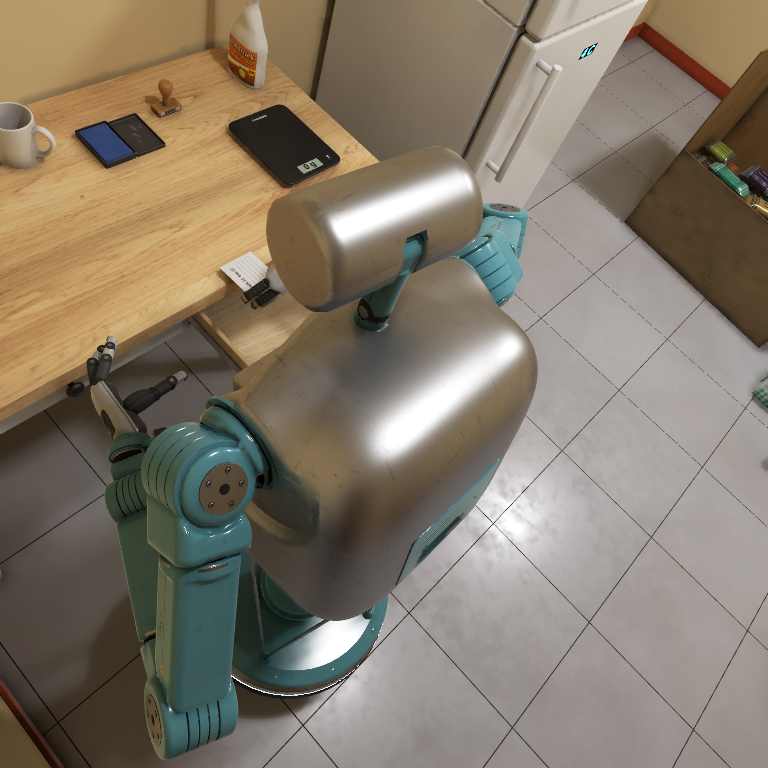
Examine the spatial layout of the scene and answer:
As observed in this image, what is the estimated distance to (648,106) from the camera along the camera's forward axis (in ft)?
11.616

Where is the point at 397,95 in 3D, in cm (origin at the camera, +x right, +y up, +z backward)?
(3.7, 79.7, -179.7)

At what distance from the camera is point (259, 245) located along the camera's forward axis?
134.2cm

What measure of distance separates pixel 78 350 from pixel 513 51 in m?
1.155

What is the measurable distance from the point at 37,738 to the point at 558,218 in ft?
8.469

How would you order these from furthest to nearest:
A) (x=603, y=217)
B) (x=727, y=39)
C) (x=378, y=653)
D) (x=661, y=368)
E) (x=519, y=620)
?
(x=727, y=39) > (x=603, y=217) > (x=661, y=368) > (x=519, y=620) > (x=378, y=653)

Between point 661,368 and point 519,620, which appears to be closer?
point 519,620

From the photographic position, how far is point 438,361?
725 millimetres

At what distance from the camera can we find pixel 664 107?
11.744 feet

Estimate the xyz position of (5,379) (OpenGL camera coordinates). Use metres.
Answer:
(-0.618, 0.007, -1.063)

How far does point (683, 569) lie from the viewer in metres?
2.134

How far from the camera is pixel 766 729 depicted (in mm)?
1933

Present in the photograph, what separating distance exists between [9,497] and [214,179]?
1.010m

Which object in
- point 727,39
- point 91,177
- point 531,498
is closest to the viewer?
point 91,177

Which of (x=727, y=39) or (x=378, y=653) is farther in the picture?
(x=727, y=39)

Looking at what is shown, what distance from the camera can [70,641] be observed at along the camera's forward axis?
158.1cm

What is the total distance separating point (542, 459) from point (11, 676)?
1.621 meters

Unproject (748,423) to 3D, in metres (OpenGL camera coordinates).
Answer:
(1.424, -0.154, -2.543)

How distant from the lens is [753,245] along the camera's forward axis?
2597 millimetres

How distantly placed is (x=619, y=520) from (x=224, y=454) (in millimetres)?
1824

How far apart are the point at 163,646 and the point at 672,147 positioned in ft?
11.624

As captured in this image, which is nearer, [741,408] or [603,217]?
[741,408]

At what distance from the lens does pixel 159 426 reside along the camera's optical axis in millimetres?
1911
